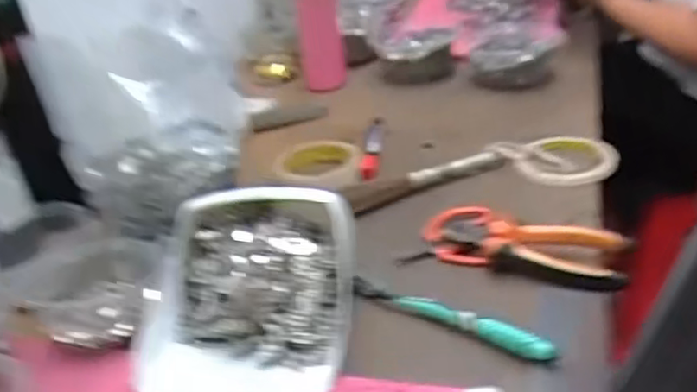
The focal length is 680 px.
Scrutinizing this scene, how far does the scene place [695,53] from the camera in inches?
43.06

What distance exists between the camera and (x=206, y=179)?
608 mm

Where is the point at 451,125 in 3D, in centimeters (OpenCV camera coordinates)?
(14.1, -9.6, 92.2)

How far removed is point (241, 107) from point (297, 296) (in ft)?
1.48

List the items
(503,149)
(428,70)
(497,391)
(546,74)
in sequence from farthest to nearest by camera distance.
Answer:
(428,70) → (546,74) → (503,149) → (497,391)

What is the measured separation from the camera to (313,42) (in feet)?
4.02

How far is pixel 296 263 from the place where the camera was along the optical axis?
53.0 centimetres

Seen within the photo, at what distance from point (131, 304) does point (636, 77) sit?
0.87m

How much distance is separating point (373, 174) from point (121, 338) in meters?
0.32

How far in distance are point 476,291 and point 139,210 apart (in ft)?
0.97

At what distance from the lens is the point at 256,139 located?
89.7 centimetres

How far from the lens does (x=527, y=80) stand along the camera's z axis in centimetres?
91.8

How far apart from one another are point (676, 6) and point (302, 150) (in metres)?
0.67

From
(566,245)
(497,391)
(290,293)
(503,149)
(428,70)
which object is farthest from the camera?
(428,70)

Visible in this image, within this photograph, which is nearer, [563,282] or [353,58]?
[563,282]

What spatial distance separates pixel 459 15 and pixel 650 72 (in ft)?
1.14

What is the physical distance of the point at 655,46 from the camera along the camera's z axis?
1.12 m

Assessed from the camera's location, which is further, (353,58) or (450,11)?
(450,11)

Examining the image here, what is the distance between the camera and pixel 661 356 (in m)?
0.85

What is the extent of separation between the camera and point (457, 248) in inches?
23.18

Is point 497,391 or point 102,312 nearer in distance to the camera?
point 497,391

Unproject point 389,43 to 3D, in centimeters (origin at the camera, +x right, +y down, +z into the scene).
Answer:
(6.0, -22.4, 99.3)

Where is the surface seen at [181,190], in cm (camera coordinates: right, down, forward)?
(-14.7, -0.5, 59.5)
